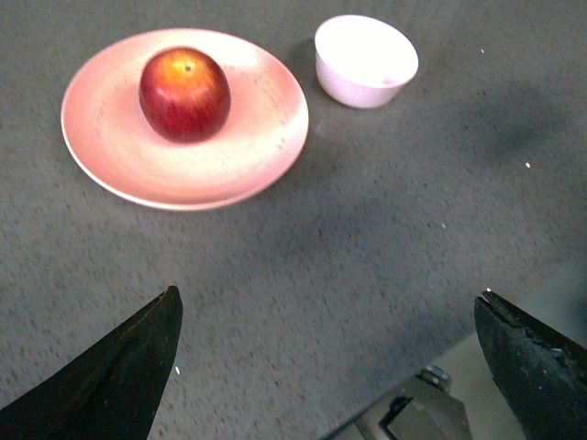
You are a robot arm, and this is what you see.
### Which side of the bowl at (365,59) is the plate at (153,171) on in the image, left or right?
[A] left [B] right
[A] left

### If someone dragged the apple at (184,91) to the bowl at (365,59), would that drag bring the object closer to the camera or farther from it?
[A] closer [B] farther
[B] farther

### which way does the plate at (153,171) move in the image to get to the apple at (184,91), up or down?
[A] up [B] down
[A] up

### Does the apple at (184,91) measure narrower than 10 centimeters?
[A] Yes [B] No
[A] Yes

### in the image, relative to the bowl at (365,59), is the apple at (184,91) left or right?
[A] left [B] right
[A] left

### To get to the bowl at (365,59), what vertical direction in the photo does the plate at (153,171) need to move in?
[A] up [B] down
[A] up

